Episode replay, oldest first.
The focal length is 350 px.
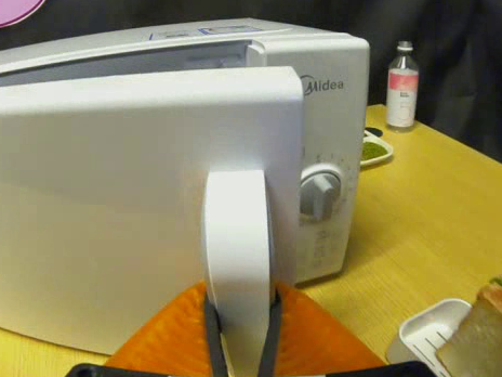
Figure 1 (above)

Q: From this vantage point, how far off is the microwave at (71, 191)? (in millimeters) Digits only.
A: 126
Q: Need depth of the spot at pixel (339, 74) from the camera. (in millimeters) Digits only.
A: 199
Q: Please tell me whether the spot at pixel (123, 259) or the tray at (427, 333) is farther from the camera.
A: tray at (427, 333)
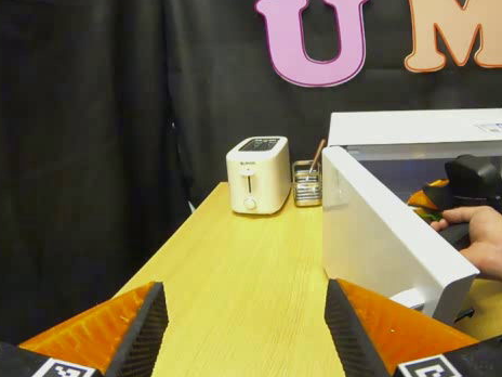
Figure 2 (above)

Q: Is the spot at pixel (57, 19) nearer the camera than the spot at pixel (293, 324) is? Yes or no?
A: No
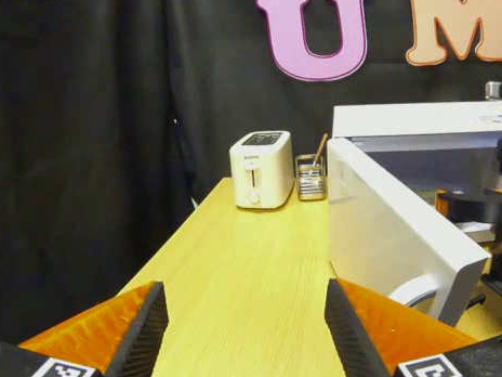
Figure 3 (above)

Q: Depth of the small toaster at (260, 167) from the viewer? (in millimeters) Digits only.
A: 713
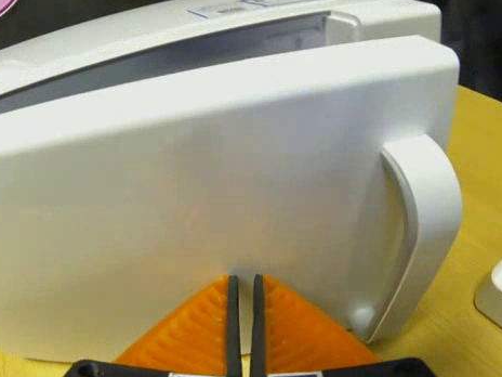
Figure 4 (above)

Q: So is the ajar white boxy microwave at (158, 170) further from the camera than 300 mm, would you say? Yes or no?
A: No
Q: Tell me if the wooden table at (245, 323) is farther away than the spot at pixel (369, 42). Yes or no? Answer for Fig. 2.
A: No
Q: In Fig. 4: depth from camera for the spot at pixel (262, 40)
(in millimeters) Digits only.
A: 168
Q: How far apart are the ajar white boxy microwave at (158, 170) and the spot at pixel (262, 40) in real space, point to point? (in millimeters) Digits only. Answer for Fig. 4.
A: 107
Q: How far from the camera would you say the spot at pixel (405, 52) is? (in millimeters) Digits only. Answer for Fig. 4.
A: 117
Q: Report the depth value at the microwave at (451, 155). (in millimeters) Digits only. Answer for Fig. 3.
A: 471
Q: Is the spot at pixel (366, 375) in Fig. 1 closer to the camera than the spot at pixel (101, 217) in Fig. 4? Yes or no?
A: Yes
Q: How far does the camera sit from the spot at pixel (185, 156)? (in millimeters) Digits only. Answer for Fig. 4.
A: 110
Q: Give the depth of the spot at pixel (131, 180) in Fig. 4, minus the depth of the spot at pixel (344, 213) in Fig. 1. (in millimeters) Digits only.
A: -157
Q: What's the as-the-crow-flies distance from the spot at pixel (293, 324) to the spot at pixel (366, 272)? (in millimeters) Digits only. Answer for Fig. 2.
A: 159
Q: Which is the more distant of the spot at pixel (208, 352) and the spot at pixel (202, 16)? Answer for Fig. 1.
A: spot at pixel (202, 16)
